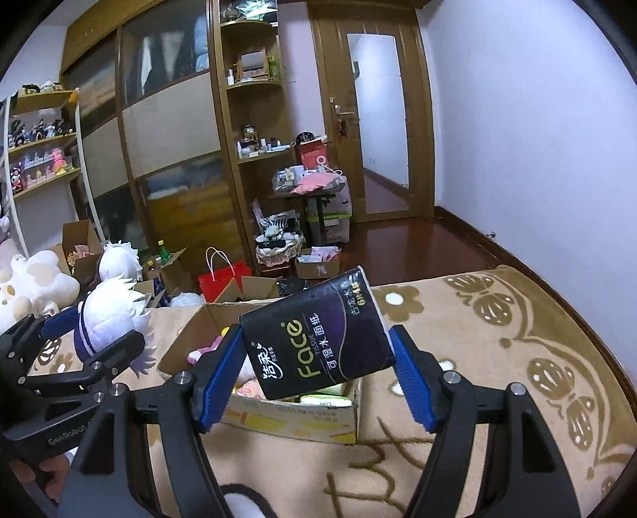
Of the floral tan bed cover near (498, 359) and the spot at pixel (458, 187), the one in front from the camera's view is the floral tan bed cover near (498, 359).
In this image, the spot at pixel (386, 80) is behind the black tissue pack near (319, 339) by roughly 1.40 m.
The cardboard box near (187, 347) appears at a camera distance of 0.30 m.
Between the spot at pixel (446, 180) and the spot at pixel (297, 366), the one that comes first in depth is the spot at pixel (297, 366).
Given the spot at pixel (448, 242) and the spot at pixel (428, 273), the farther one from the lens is the spot at pixel (448, 242).
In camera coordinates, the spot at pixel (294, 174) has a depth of 1.26 m.
